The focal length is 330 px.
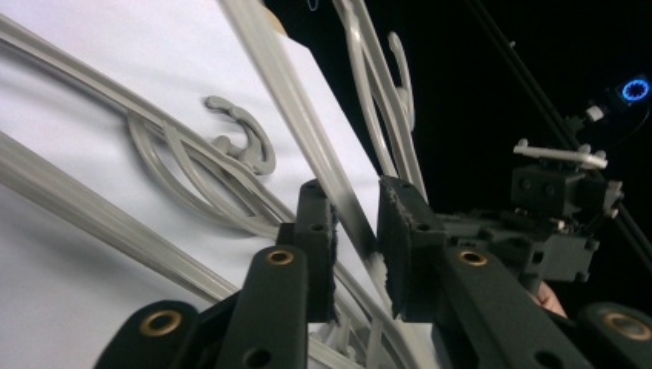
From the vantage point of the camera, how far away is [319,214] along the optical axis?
0.283 feet

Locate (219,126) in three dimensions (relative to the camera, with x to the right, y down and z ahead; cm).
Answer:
(-9.0, -4.9, 28.2)

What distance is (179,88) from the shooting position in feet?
0.875

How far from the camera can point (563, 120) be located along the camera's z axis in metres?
1.033

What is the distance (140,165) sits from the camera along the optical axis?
0.205 meters

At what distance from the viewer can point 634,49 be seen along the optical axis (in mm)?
959

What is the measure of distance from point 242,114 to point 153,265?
0.582 feet

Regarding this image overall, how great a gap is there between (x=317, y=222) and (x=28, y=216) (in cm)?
14.5

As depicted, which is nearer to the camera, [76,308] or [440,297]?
[440,297]

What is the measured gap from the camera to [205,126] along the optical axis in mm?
269

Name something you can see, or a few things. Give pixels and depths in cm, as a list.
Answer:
- bar (308, 131): 8.4 cm

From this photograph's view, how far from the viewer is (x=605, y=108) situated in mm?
996

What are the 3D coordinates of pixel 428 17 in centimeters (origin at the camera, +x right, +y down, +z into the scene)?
(38.2, -62.4, 124.0)

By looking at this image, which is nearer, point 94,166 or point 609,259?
point 94,166

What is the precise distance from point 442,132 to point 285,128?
3.241 ft

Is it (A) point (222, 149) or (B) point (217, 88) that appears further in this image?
(B) point (217, 88)

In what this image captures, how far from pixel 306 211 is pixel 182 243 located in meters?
0.143

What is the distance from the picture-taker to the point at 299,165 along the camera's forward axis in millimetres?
354
